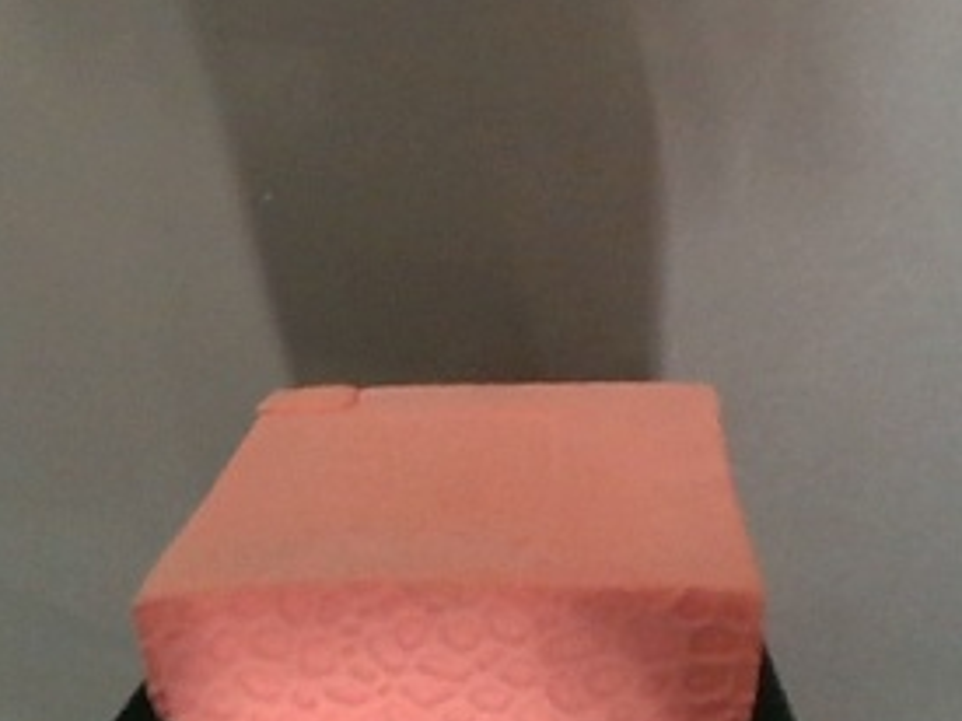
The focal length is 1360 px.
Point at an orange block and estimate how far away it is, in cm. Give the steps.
Pixel: (453, 617)
Opposite edges: (162, 712), (746, 712)
Size in the image = 746 - 162 = 584 px
Real size ≈ 5.6 cm
Distance from the camera = focal length · real size / size in the image = 1360 · 5.6 / 584 = 13.0 cm
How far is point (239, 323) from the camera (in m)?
0.241
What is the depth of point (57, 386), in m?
0.258
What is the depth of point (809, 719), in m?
0.241
